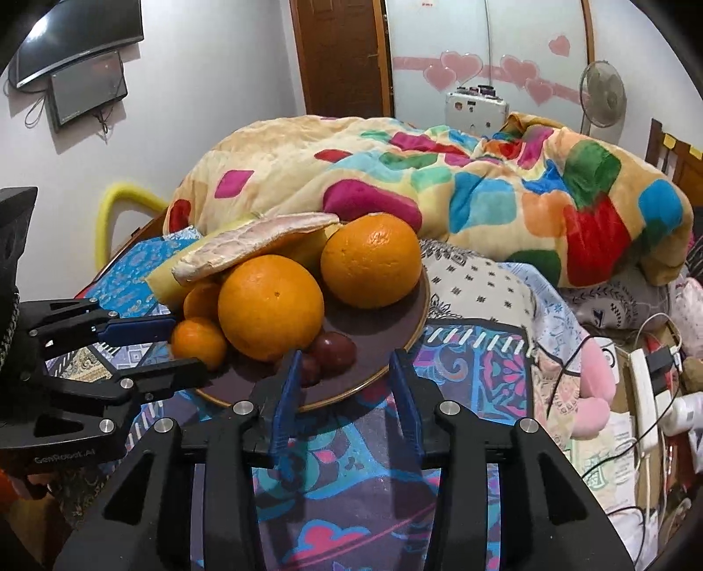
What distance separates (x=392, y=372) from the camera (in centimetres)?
10.9

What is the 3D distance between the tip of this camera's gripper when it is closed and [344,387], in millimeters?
11

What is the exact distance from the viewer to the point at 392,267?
15.2 centimetres

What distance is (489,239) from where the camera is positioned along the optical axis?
36.2cm

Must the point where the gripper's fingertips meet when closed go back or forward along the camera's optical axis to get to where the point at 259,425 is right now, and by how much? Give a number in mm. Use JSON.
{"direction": "back", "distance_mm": 56}

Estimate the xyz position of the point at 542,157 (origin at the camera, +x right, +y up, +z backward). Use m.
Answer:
(0.484, 0.325, -0.469)

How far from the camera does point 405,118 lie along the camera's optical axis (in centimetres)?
161.5

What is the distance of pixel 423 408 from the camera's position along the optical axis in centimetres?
8.0

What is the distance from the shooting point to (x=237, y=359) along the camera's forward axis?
0.162 metres

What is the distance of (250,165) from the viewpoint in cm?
55.5

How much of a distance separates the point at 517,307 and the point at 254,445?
0.195 metres

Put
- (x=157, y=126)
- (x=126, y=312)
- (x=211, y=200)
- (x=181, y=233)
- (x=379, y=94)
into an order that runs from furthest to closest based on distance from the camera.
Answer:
1. (x=379, y=94)
2. (x=157, y=126)
3. (x=211, y=200)
4. (x=181, y=233)
5. (x=126, y=312)

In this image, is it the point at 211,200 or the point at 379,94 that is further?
the point at 379,94

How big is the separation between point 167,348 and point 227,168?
0.542m

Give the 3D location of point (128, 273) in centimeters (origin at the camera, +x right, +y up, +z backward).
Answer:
(-29.5, 2.4, -28.5)

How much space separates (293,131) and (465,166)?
1.691 feet

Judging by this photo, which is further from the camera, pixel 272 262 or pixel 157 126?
pixel 157 126

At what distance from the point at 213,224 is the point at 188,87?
1381 millimetres

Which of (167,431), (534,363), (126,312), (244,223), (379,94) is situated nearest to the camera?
(167,431)

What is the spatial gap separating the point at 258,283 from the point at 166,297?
84mm

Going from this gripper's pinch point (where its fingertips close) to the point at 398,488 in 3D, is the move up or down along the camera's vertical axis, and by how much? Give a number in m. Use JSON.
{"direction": "down", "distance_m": 0.059}

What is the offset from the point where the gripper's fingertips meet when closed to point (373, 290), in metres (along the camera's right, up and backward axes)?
(0.016, 0.037, -0.028)

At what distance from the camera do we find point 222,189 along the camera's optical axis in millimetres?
534

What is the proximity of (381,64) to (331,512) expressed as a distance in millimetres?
2073

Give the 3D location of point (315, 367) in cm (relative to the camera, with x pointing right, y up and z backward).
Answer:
(-1.5, -4.0, -13.9)

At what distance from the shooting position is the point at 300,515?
98 millimetres

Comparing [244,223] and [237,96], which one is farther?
[237,96]
